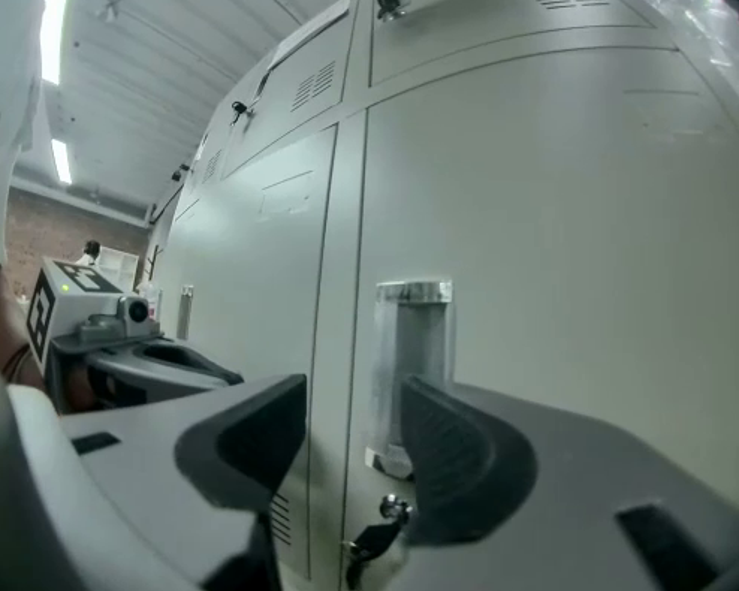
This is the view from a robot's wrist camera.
The depth of the surface at (302, 205) is 16.5 cm.
The depth of the surface at (289, 92) is 22.9 cm.
The depth of the surface at (410, 237) is 11.7 cm.
The depth of the surface at (355, 299) is 13.1 cm.
The depth of the surface at (217, 95) is 120.3 cm.
The depth of the surface at (506, 377) is 8.7 cm.
